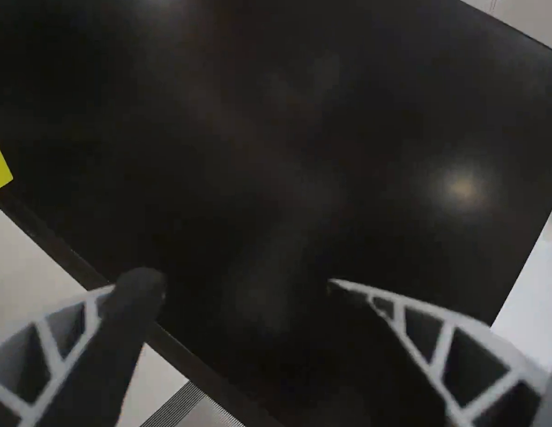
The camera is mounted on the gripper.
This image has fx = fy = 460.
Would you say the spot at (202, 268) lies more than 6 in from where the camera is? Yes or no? Yes.
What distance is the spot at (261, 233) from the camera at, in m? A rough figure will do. 0.30
